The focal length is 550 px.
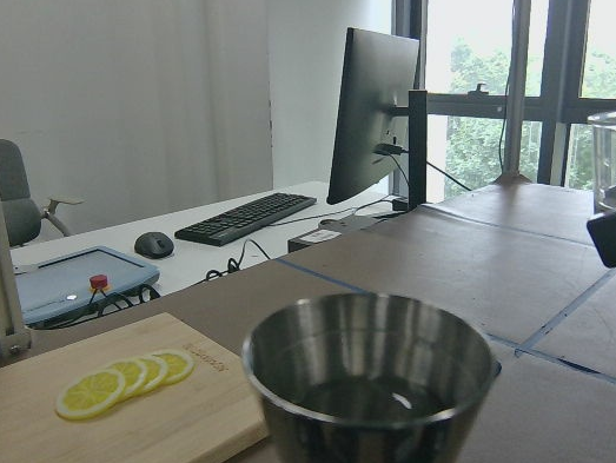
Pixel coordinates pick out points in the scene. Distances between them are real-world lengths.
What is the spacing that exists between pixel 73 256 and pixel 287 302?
64.1 cm

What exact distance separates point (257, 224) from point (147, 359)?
2.784 feet

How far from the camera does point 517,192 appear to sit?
1.32m

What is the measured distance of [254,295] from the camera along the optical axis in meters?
0.75

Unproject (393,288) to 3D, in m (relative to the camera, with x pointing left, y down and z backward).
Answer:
(-0.121, 0.079, -0.768)

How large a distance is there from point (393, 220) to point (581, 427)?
661 millimetres

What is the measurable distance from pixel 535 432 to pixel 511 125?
1176mm

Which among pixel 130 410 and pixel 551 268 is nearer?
pixel 130 410

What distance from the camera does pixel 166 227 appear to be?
1.42 m

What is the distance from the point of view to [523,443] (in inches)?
17.69

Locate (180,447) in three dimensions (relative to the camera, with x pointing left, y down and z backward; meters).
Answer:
(0.098, 0.167, -0.427)

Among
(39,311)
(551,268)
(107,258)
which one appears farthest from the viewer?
(107,258)

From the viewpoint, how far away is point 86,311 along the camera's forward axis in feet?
2.95

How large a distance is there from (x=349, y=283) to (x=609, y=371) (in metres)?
0.35

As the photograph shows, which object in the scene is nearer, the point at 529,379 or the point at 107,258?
the point at 529,379

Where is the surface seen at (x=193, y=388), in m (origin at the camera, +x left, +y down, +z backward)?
(0.104, 0.143, -0.502)

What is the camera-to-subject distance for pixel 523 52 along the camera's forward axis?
1419 mm

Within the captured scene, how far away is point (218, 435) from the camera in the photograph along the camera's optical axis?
0.44m

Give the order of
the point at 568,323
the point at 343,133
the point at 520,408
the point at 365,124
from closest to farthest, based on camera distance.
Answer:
the point at 520,408 → the point at 568,323 → the point at 343,133 → the point at 365,124

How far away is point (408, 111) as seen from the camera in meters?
1.21

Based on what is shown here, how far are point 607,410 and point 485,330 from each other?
170mm

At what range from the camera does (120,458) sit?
1.363 ft
